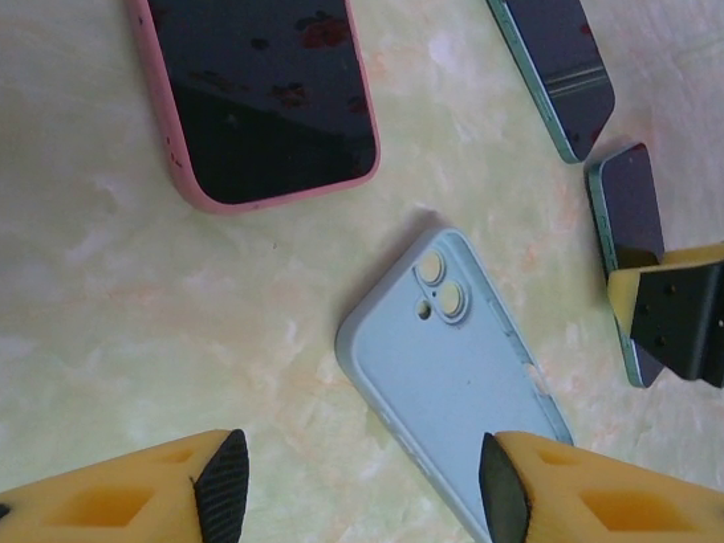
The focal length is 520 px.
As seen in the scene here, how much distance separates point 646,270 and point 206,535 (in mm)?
262

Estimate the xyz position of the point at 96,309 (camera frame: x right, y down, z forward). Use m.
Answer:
(-0.069, 0.010, 0.134)

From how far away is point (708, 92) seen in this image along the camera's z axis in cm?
45.2

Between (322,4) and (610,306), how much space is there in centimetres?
24.4

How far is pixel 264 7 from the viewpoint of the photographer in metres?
0.16

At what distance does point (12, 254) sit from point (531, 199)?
0.734 feet

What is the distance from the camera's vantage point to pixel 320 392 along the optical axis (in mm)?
178

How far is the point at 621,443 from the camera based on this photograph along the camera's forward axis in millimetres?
316

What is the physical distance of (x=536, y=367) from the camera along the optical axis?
9.71 inches

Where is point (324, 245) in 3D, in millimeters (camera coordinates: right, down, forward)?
(-13, -9, 181)

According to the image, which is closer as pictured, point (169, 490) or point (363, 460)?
point (169, 490)

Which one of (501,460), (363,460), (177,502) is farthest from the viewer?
(363,460)

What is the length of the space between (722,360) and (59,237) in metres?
0.28

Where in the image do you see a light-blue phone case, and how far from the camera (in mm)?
(459, 367), 220 mm

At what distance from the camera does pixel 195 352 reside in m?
0.15

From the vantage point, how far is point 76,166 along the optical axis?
0.433 ft

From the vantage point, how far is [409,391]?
201mm

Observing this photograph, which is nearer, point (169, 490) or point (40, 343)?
point (169, 490)
